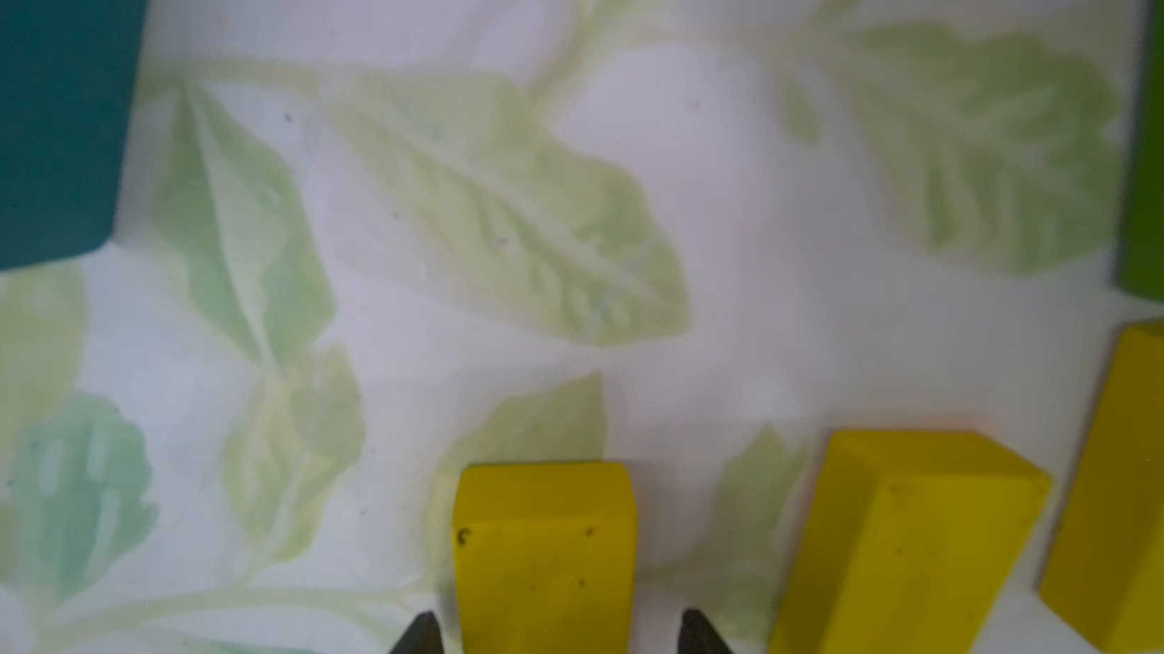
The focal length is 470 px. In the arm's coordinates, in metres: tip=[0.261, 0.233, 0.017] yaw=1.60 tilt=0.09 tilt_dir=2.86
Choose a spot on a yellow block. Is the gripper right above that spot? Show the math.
Yellow block: at (924, 510)
Going straight down, the gripper lands at: (560, 630)
Gap right in the image ≈ 0.059 m
Gap up in the image ≈ 0.033 m
Image right, in the arm's axes = (cos(yaw), sin(yaw)) = (cos(1.60), sin(1.60)) = (-0.029, 1.000)
Image up, in the arm's axes = (-sin(yaw), cos(yaw)) = (-1.000, -0.029)
Move = gap right × image right + gap up × image up = 0.059 × (-0.029, 1.000) + 0.033 × (-1.000, -0.029) = (-0.035, 0.058) m
Goal = tip + move = (0.261, 0.233) + (-0.035, 0.058) = (0.226, 0.291) m
Distance to move = √((-0.035)² + 0.058²) = 0.068 m
Lined up (within 0.02 m)? 0.068 ≥ 0.02, so no
